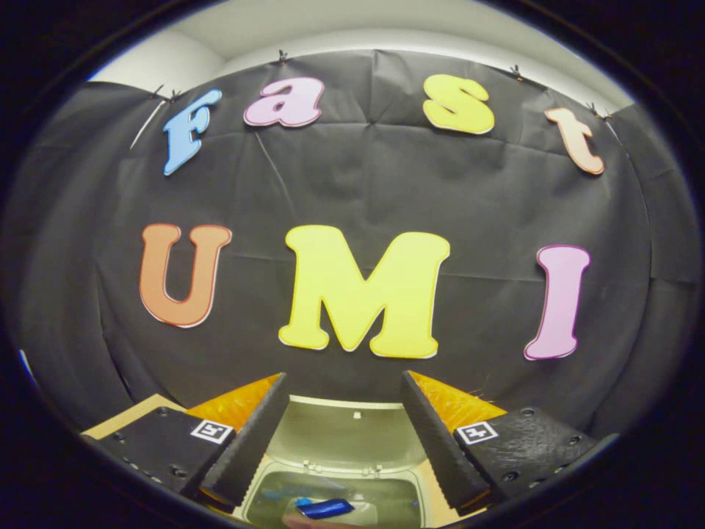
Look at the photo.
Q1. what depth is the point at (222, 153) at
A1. 0.499 m

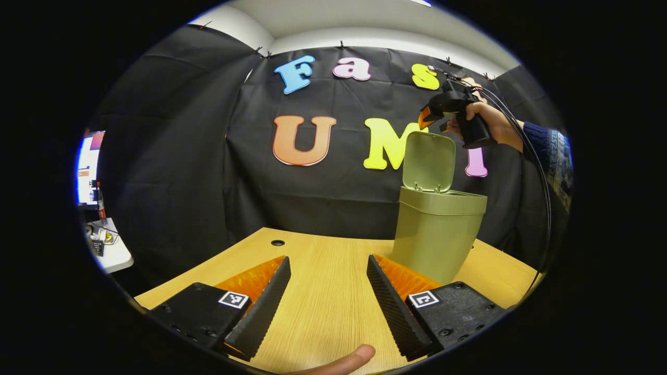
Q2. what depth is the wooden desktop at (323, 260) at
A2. 0.433 m

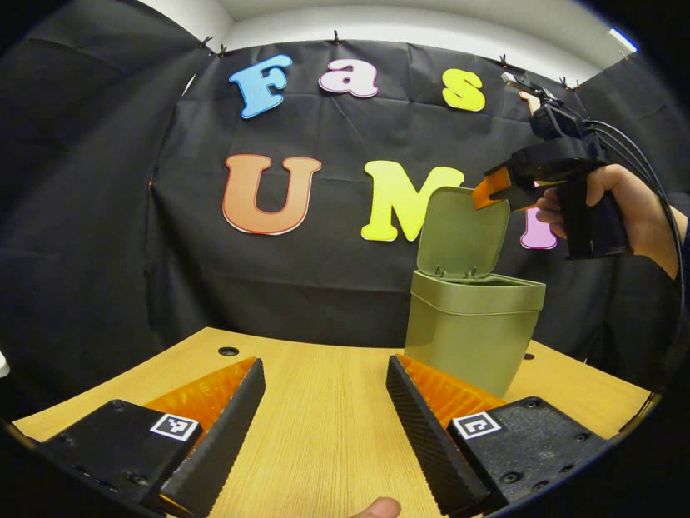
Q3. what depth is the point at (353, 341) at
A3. 0.764 m

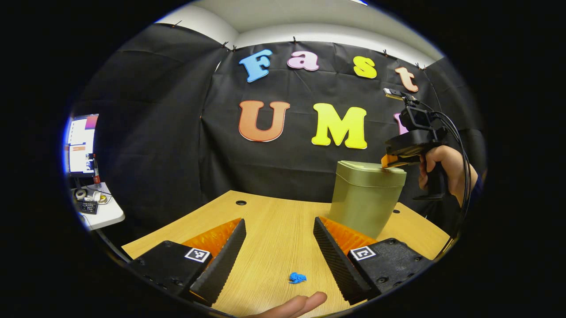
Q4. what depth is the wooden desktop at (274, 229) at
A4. 0.408 m

